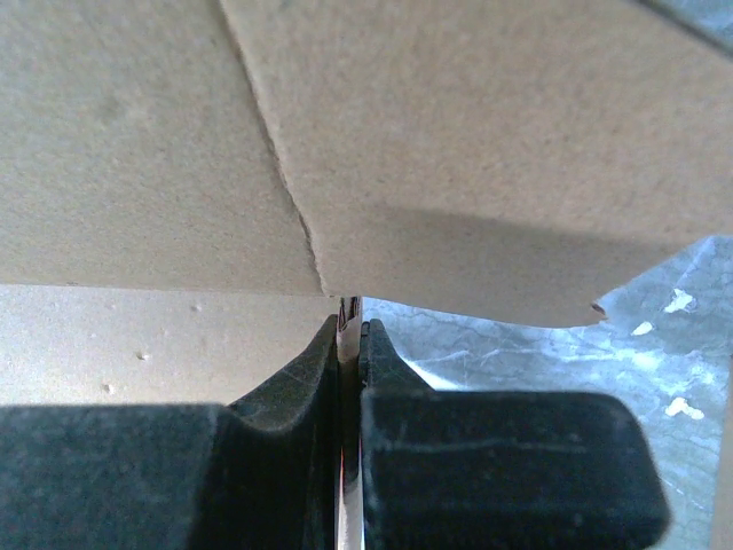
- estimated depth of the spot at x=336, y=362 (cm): 10.4
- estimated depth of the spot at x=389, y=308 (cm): 22.4
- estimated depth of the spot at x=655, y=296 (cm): 16.8
